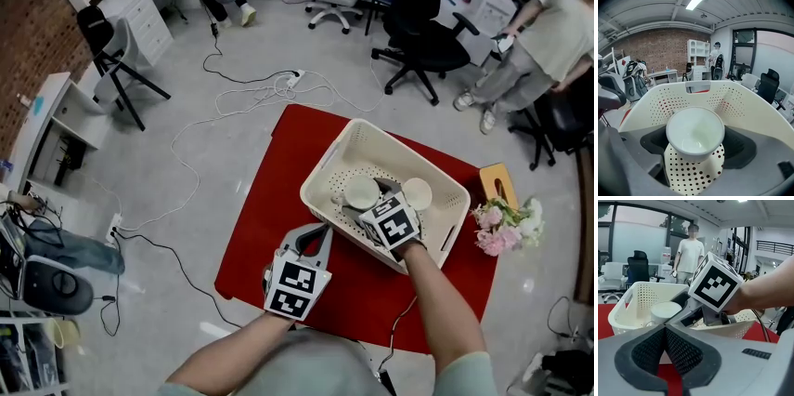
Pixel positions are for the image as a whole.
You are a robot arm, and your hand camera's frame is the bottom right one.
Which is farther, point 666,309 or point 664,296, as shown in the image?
point 664,296

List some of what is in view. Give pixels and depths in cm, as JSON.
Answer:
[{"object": "basket", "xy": [633, 299], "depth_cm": 23.0}, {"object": "held cup", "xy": [665, 312], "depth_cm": 20.1}]

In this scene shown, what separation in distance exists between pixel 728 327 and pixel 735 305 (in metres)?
0.05

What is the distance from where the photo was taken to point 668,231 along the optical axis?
7.022 ft

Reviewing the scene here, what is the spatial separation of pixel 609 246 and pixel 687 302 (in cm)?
267.6

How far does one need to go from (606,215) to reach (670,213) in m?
1.94

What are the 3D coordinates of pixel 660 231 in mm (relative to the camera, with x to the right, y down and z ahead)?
(-948, -1986, 1996)

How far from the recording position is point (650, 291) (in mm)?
312

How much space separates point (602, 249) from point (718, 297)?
112.54 inches

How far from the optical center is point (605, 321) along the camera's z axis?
21.0cm

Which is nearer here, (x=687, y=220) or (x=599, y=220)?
(x=599, y=220)

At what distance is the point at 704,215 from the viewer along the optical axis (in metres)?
2.33

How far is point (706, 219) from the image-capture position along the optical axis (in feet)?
8.23

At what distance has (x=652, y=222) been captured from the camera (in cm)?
172.7

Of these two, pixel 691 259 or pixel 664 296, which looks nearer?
pixel 664 296

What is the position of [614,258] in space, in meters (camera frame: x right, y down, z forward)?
(-2.104, -1.021, 1.468)

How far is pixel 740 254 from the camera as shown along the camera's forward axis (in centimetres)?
538.3

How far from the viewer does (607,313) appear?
0.803ft
